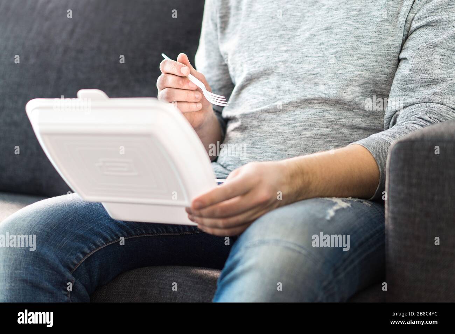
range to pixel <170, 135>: 88 centimetres.
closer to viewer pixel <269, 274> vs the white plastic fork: Pixel <269, 274>.
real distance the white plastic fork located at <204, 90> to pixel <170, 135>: 30 centimetres.
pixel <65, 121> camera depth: 91 centimetres.
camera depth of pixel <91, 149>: 93 centimetres.
